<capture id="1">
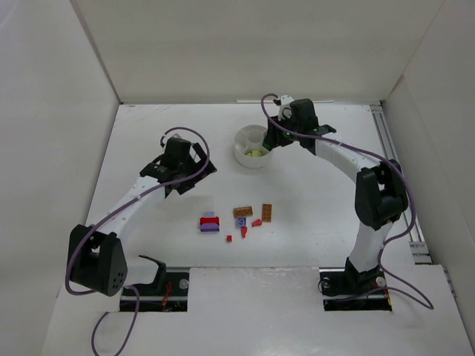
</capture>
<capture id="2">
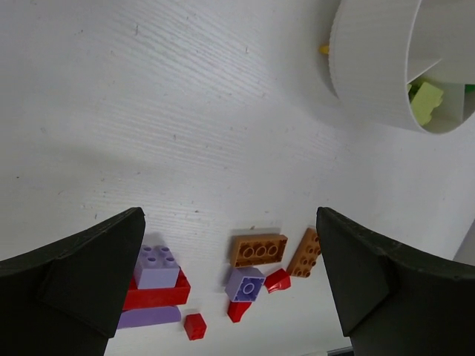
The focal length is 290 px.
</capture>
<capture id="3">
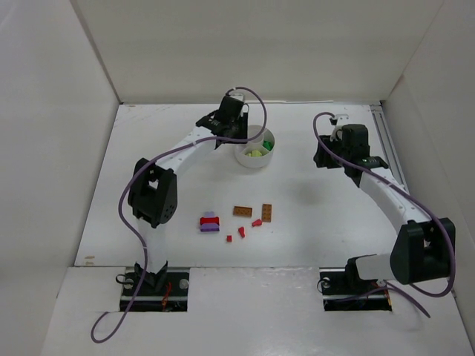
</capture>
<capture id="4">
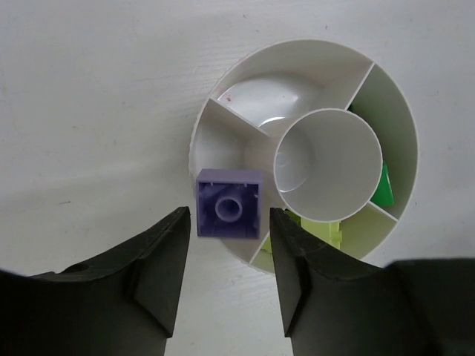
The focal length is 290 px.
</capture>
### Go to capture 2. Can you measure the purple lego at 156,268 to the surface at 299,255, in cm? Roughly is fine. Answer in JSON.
{"estimate_cm": 18}

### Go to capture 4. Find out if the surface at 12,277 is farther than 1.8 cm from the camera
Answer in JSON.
{"estimate": true}

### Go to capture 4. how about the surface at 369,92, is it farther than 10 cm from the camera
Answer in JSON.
{"estimate": true}

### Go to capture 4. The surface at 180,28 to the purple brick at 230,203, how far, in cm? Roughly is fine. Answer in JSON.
{"estimate_cm": 18}

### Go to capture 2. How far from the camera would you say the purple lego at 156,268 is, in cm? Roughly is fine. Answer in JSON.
{"estimate_cm": 23}

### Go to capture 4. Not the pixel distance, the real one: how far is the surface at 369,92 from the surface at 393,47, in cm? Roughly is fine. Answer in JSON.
{"estimate_cm": 12}

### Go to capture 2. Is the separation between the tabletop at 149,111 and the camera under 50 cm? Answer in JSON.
{"estimate": true}

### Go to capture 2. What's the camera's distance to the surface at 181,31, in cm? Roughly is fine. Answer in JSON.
{"estimate_cm": 21}

